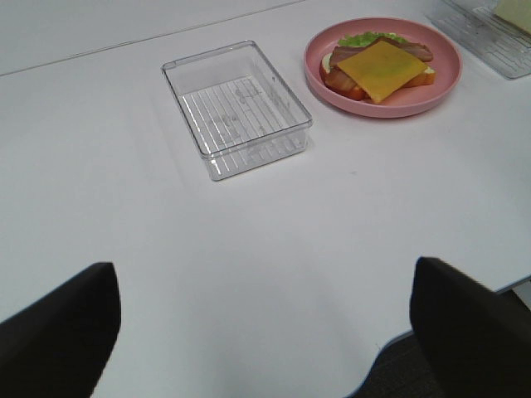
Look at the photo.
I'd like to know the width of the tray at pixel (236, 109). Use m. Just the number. 0.136
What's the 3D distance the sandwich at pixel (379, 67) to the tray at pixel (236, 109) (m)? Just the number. 0.197
